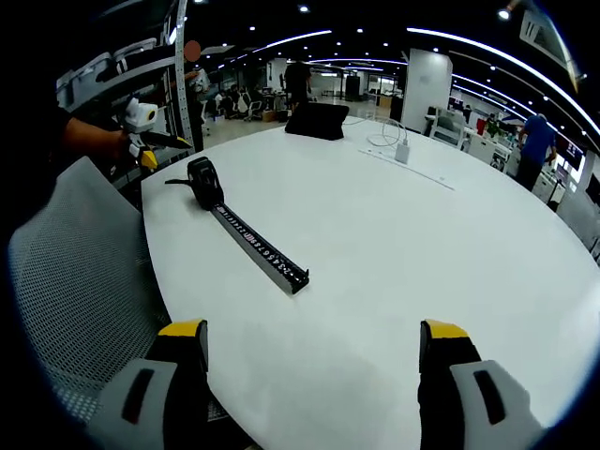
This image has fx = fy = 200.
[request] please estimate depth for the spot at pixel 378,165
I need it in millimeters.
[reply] 471 mm.
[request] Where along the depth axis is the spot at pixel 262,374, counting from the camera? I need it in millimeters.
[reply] 142 mm.
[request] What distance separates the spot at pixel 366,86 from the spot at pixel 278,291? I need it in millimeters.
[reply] 6894 mm.
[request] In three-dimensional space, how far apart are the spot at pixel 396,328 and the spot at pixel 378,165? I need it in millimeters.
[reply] 411 mm.
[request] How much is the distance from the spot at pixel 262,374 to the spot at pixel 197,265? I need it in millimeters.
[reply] 165 mm.
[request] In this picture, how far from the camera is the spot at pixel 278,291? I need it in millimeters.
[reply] 212 mm.
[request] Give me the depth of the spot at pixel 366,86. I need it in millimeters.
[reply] 4954 mm.
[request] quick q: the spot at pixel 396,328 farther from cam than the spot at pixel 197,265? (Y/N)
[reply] N.
